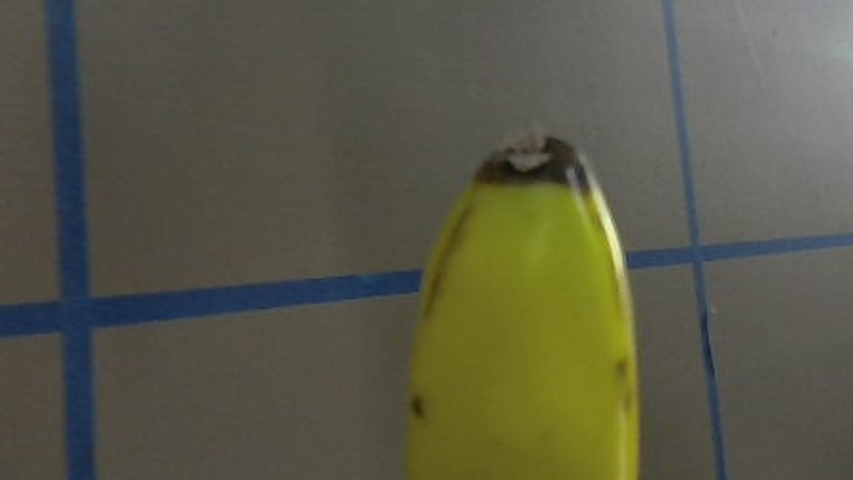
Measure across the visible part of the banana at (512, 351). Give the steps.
Physical size ≈ 3.0 cm
Opposite edges: (415, 351), (634, 351)
Size in the image = 634 − 415 = 219 px
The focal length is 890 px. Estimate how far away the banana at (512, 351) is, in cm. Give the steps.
Distance = focal length × physical size / size in the image = 890 × 3.0 / 219 = 12.2 cm
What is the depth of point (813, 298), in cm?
67.2
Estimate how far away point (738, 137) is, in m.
0.630
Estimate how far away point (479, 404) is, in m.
0.115
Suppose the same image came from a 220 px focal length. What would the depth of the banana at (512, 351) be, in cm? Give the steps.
Distance = focal length × physical size / size in the image = 220 × 3.0 / 219 = 3.0 cm
